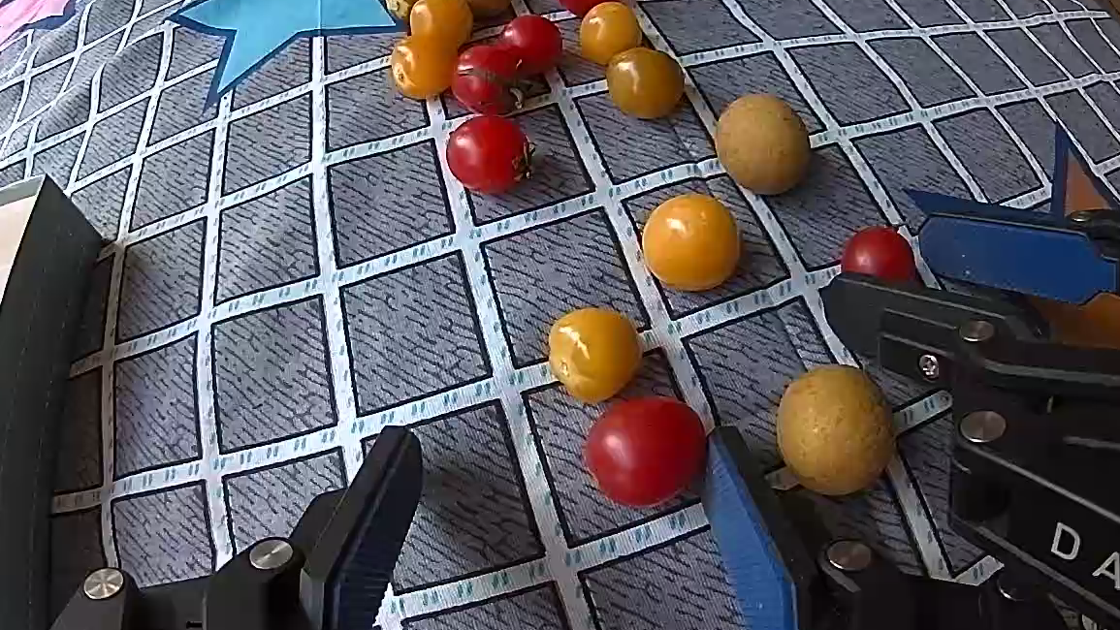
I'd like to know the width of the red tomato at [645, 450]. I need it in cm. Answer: Something like 2.4 centimetres.
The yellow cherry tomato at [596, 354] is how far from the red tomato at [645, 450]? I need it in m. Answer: Estimated: 0.023 metres.
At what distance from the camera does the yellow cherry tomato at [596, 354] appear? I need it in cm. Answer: The camera is 12.3 centimetres from the yellow cherry tomato at [596, 354].
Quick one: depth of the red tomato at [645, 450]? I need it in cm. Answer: 10.9 centimetres from the camera.
